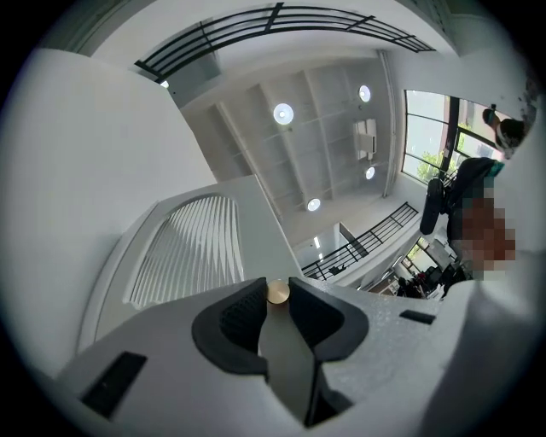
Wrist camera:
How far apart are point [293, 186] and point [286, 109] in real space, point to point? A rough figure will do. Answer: 2.8 m.
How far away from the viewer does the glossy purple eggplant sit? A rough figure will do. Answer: I can't answer that: there isn't a glossy purple eggplant in the photo.
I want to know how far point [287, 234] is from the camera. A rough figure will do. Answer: 5.7 m.
